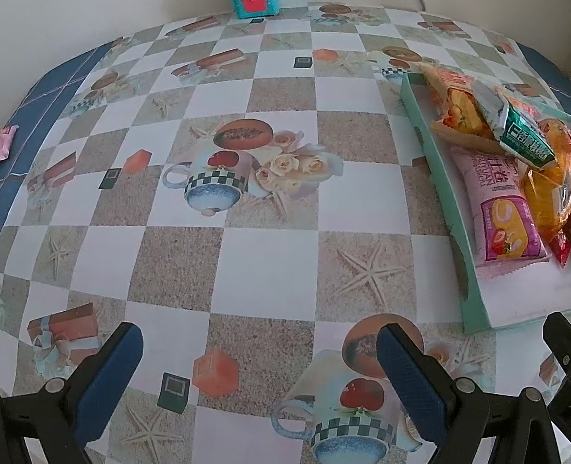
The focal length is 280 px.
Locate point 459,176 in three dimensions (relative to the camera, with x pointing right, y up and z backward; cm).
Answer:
(14.5, 4.7, -20.1)

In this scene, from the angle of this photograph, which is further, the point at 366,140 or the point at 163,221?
the point at 366,140

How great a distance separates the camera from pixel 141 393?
14.9 centimetres

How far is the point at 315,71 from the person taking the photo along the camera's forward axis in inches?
10.96

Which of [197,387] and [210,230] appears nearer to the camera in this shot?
[197,387]

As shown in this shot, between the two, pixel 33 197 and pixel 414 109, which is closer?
pixel 414 109

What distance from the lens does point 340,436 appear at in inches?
5.24

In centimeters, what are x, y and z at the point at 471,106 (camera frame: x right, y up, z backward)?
(14.8, 9.9, -17.1)

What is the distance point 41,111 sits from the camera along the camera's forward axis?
341mm

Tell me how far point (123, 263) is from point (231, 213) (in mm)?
94

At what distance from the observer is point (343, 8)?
14.56 inches

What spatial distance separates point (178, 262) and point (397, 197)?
167 mm

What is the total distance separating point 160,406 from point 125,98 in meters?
0.35

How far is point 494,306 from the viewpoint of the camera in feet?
0.52

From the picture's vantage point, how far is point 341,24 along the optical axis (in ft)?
1.11

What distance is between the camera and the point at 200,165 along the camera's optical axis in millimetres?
228

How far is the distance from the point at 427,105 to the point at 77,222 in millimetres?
360
